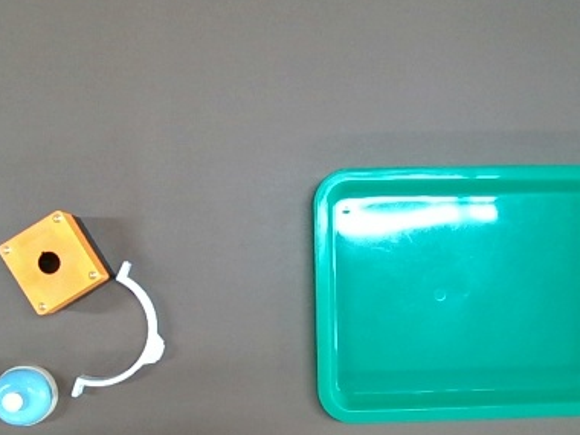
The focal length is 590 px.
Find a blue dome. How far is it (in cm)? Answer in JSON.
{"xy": [23, 396], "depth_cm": 59.6}
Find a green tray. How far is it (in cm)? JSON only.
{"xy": [473, 405], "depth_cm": 62.1}
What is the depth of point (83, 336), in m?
0.632
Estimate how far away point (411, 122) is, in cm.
63.3
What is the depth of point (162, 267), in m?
0.632
